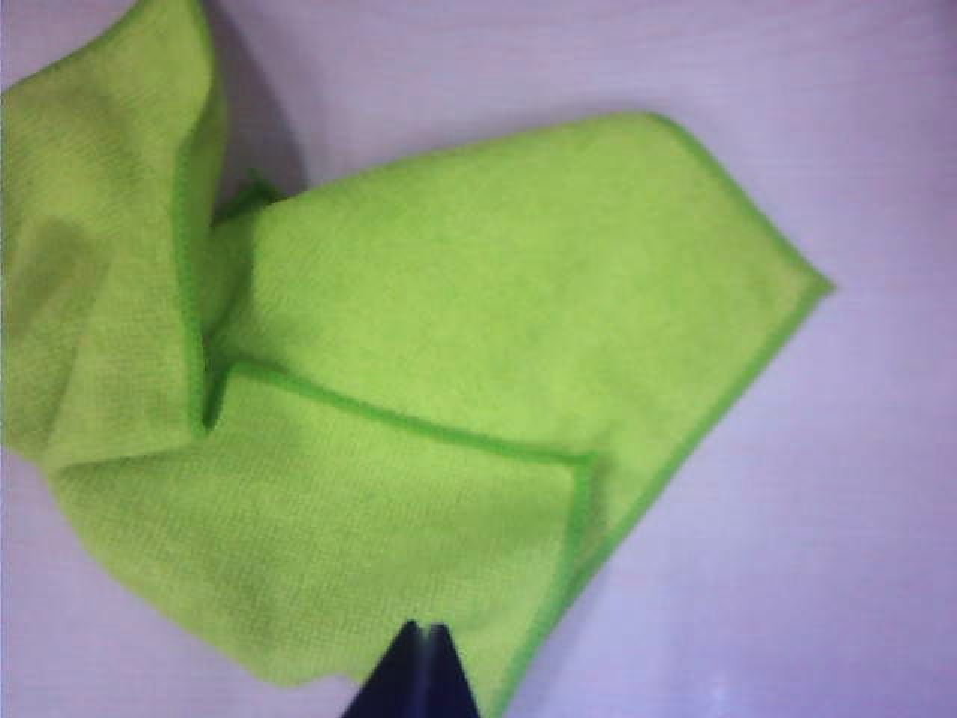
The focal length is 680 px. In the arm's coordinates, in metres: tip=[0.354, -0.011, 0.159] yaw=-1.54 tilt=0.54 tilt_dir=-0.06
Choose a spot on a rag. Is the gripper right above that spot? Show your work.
Rag: at (402, 436)
Where the gripper would land: (440, 497)
Offset right in the picture ≈ -0.012 m
Offset up in the picture ≈ 0.018 m
Picture right, in the arm's axes = (cos(yaw), sin(yaw)) = (cos(-1.54), sin(-1.54)) = (0.031, -1.000)
Picture up, in the arm's axes = (-sin(yaw), cos(yaw)) = (1.000, 0.031)
Move = offset right × picture right + offset up × picture up = -0.012 × (0.031, -1.000) + 0.018 × (1.000, 0.031) = (0.018, 0.013) m
New position = tip + move = (0.354, -0.011) + (0.018, 0.013) = (0.372, 0.002) m
Length of the move = √(0.018² + 0.013²) = 0.022 m
Lined up (within 0.02 m)? 0.022 ≥ 0.02, so no
